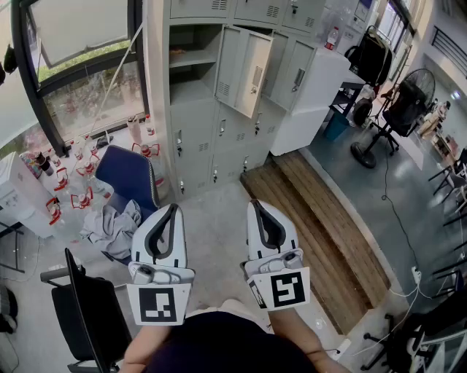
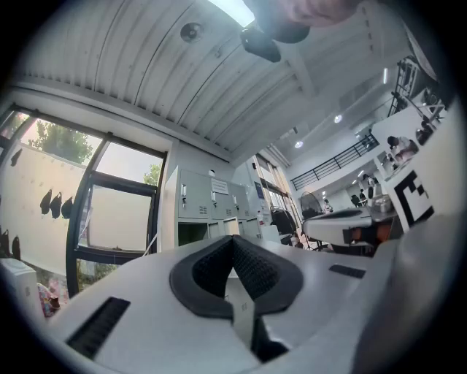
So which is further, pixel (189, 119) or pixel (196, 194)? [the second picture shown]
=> pixel (189, 119)
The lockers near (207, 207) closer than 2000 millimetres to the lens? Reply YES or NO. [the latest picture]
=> YES
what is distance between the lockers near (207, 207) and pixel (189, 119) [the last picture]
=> 1413 millimetres
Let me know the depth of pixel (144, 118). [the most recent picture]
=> 1105 millimetres
